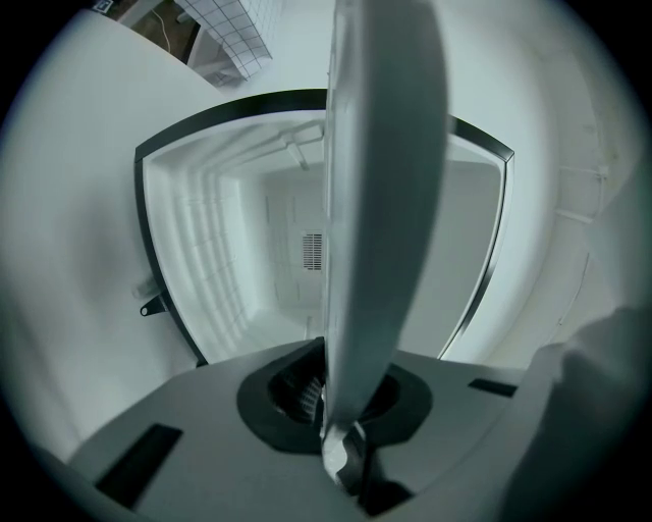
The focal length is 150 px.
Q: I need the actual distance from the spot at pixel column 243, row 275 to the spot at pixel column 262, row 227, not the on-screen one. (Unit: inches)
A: 4.7
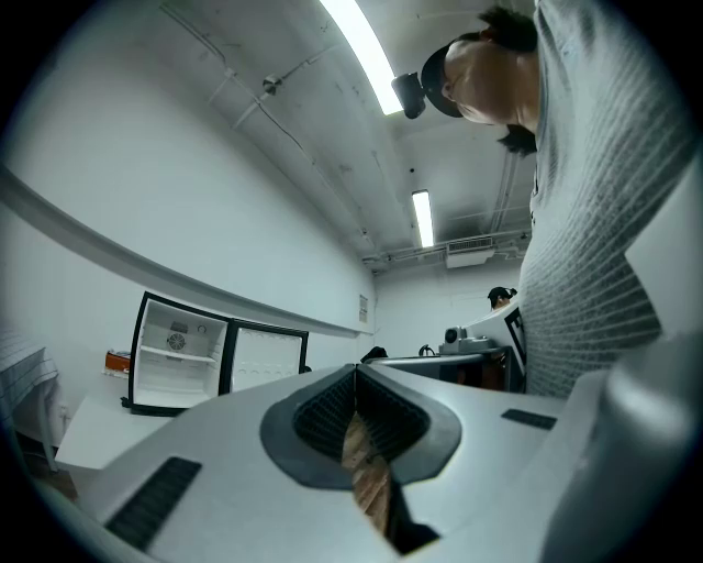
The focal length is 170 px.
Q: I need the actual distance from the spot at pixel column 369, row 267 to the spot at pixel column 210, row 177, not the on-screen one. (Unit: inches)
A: 128.7
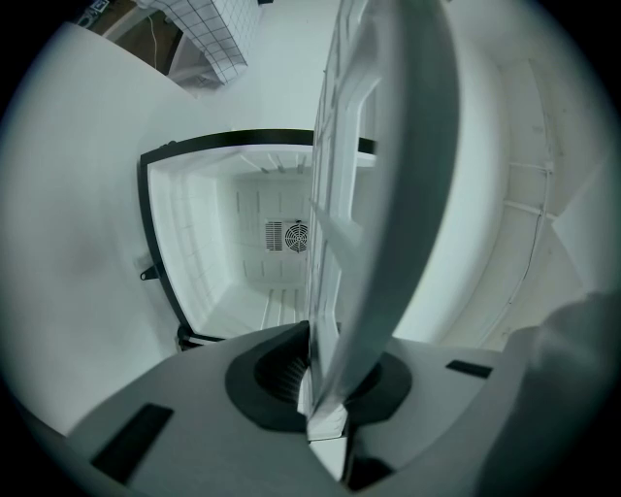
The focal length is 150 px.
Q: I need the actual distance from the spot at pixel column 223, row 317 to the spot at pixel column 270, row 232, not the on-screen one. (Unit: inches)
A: 10.6
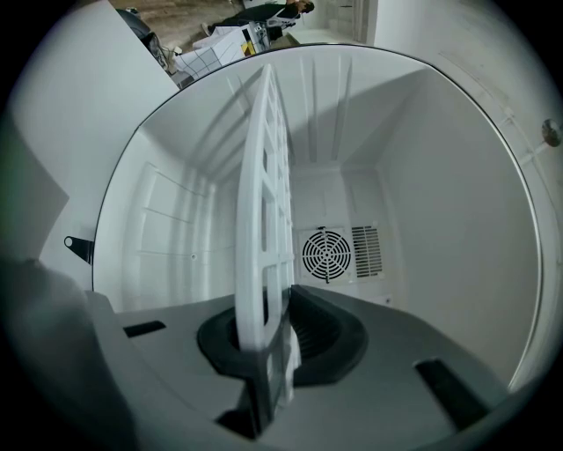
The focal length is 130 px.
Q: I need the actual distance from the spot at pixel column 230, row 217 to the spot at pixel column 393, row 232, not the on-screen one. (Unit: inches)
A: 12.5
